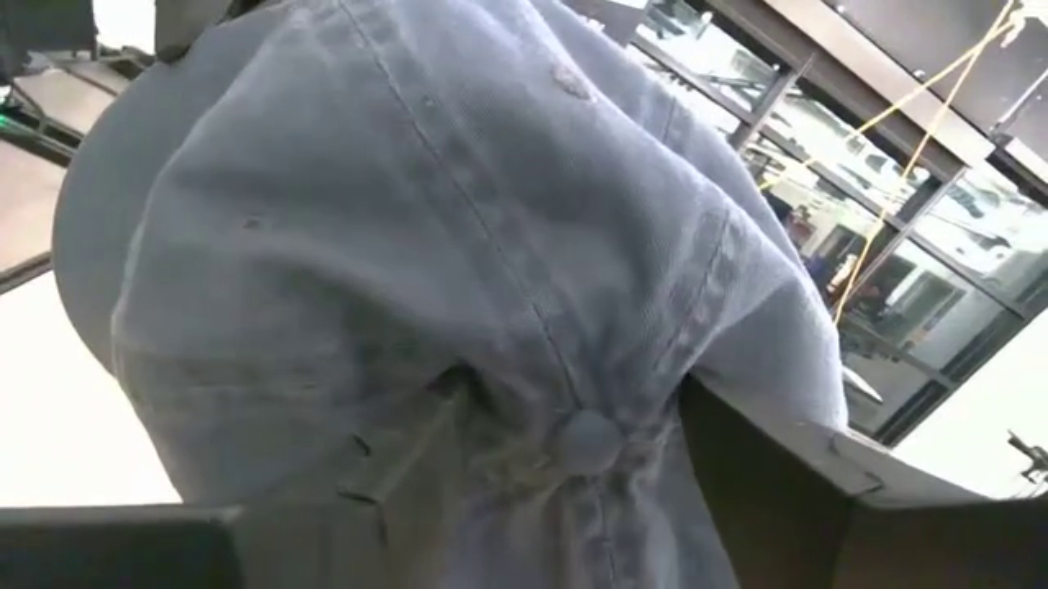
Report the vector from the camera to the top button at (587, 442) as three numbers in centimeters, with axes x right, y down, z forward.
(0.9, 2.6, 9.3)
